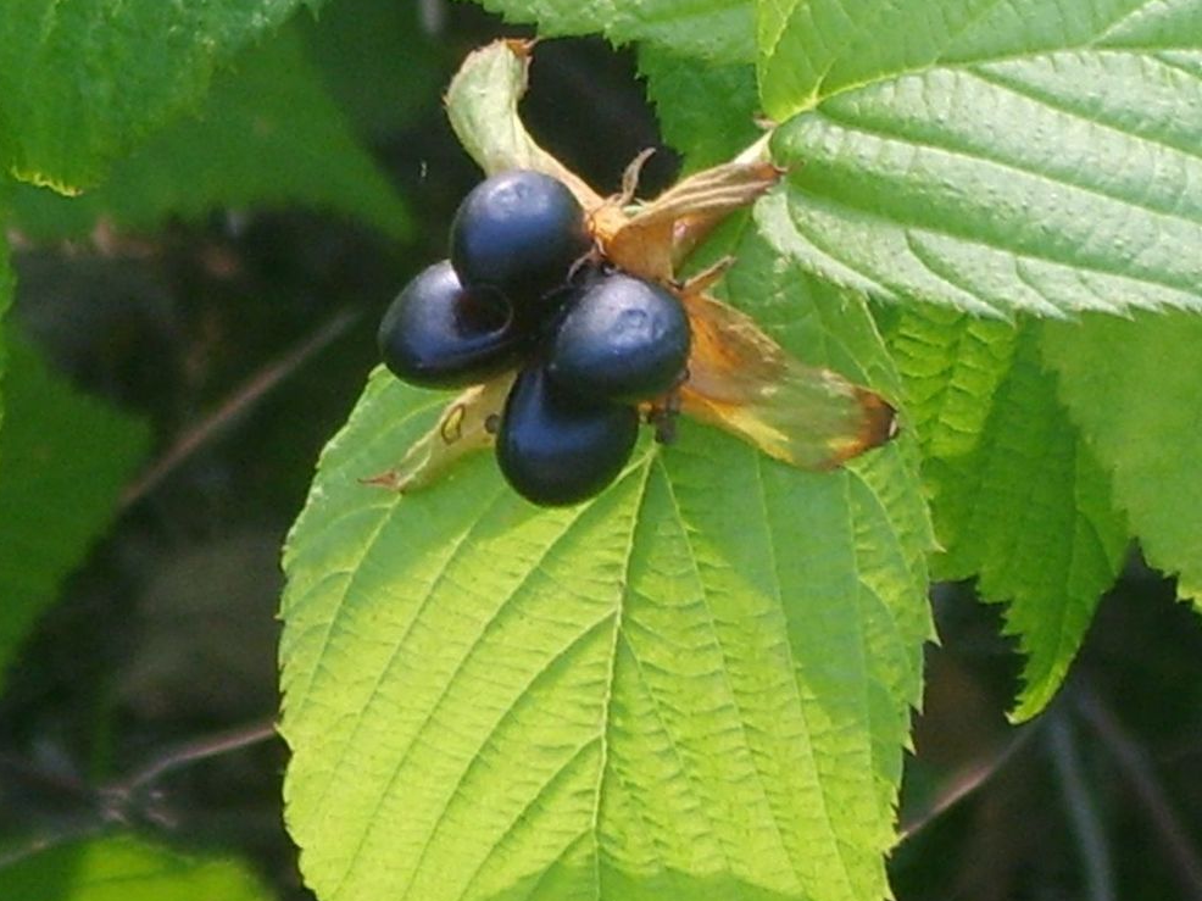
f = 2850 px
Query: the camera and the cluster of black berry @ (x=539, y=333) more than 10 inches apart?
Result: No.
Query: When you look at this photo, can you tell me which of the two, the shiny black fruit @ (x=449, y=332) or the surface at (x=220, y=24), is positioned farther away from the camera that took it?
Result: Farther: the surface at (x=220, y=24)
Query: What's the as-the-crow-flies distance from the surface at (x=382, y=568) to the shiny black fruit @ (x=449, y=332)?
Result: The distance is about 1 inch.
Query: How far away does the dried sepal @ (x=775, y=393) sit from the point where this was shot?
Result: I'd say 6 inches.
